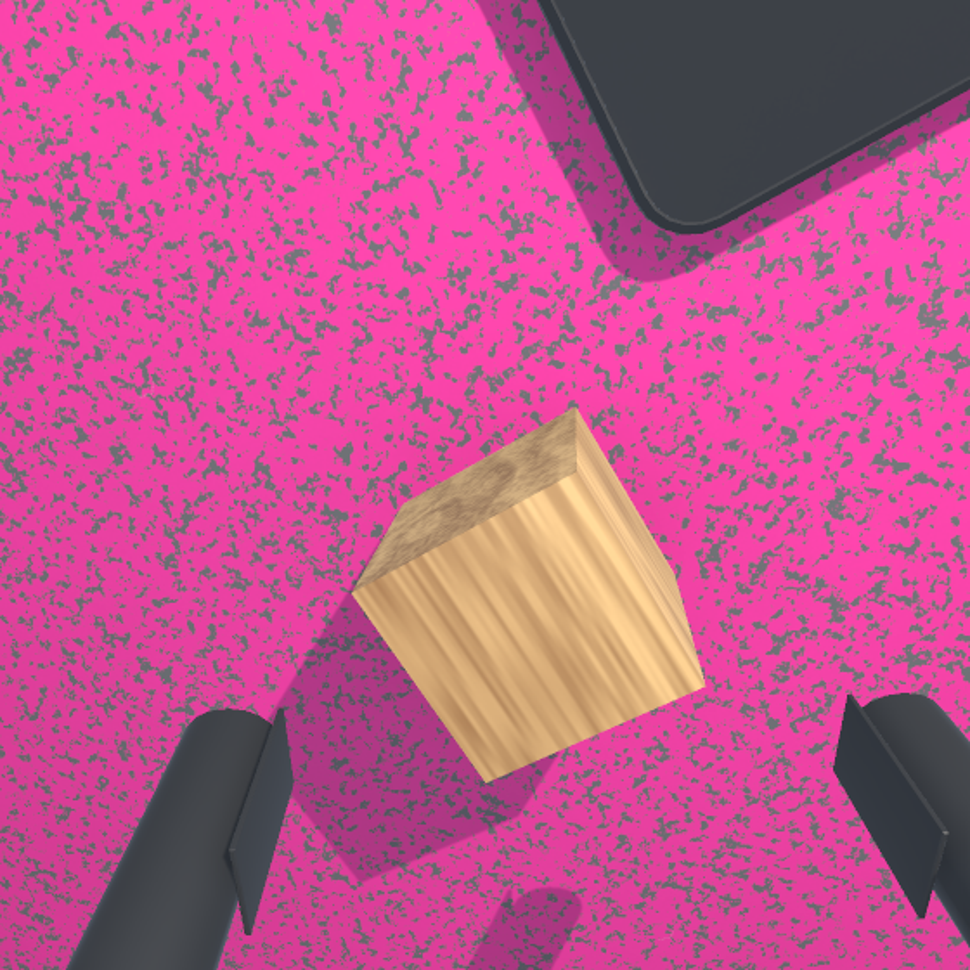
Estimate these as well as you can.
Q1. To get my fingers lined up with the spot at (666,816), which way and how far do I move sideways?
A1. Right by 3 cm.

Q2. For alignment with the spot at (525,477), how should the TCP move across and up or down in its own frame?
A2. Left by 0 cm; up by 2 cm.

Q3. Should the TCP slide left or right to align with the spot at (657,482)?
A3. Right.

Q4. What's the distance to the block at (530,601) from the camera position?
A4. 12 cm.

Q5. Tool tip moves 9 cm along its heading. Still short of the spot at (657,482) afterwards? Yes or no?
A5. No.

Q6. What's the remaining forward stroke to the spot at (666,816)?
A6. 6 cm.

